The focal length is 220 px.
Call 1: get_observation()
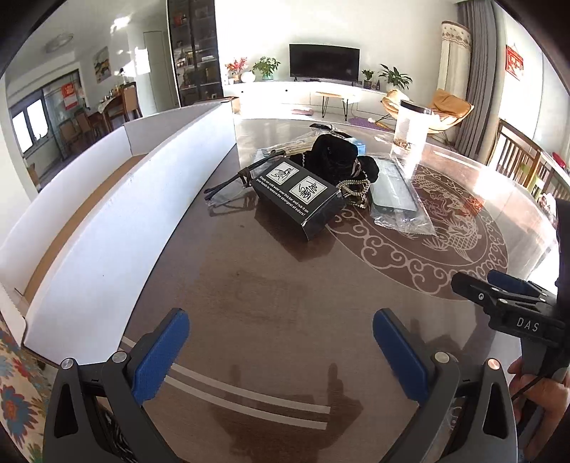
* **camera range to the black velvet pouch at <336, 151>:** 24.0 cm
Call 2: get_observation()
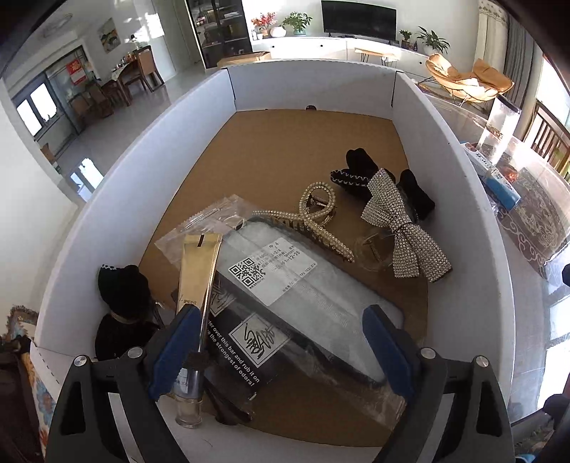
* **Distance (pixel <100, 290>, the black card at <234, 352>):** 13.5 cm
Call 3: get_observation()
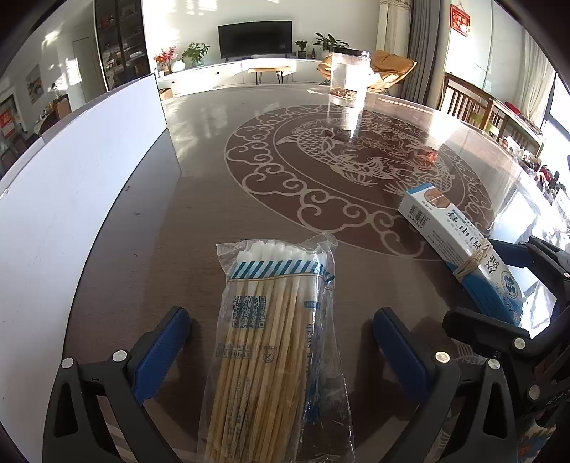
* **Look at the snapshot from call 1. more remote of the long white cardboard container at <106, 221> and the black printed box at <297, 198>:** the black printed box
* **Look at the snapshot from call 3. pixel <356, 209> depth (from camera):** 16.4 cm
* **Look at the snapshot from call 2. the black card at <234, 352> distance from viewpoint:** 12.6 cm
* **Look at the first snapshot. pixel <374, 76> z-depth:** 159.2 cm
